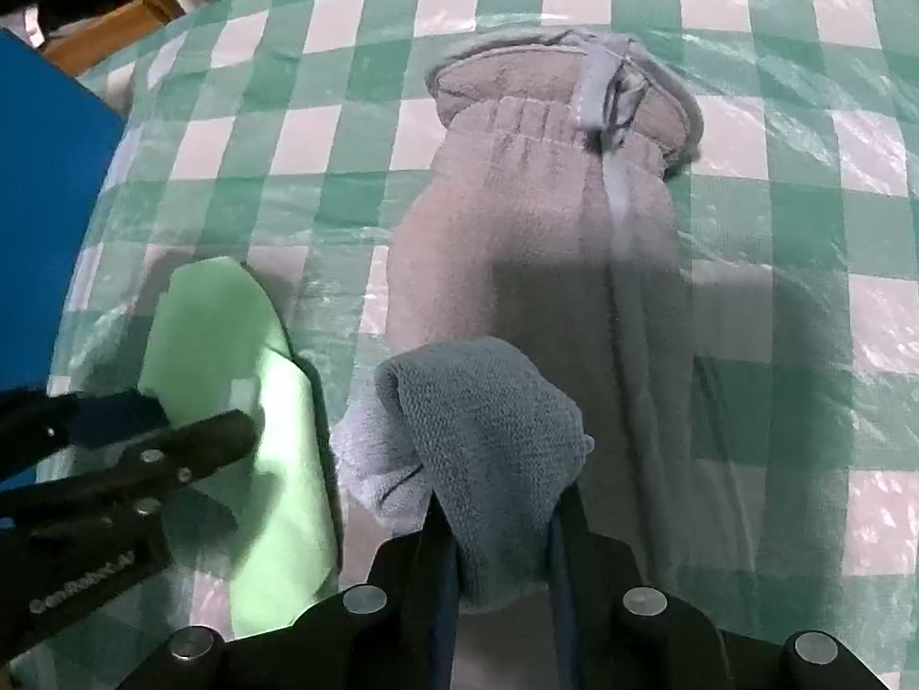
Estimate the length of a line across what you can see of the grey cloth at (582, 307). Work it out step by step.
Physical size ≈ 8.9 cm
Endpoints: (389, 300), (690, 311)
Size in the image = √((690 − 389)² + (311 − 300)²) = 301 px
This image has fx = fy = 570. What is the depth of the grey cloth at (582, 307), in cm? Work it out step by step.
Depth = focal length × physical size ÷ size in the image = 570 × 8.9 ÷ 301 = 16.9 cm
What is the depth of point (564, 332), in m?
0.16
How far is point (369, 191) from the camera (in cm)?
22.1
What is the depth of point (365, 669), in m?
0.07
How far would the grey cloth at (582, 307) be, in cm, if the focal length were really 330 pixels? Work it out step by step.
Depth = focal length × physical size ÷ size in the image = 330 × 8.9 ÷ 301 = 9.8 cm
